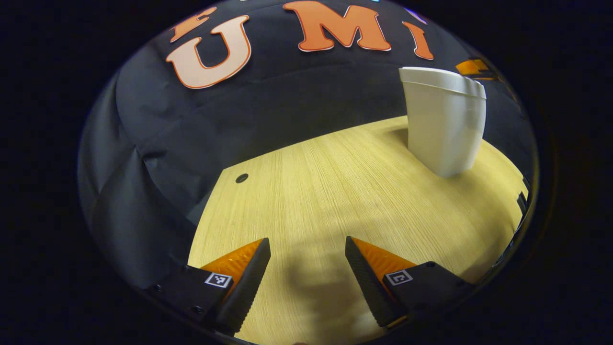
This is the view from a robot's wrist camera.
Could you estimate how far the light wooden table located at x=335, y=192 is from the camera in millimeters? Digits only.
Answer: 310
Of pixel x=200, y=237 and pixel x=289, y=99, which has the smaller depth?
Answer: pixel x=200, y=237
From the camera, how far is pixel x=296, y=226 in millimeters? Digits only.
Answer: 269
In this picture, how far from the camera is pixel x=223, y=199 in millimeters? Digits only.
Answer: 394
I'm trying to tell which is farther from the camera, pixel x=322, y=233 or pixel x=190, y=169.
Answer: pixel x=190, y=169
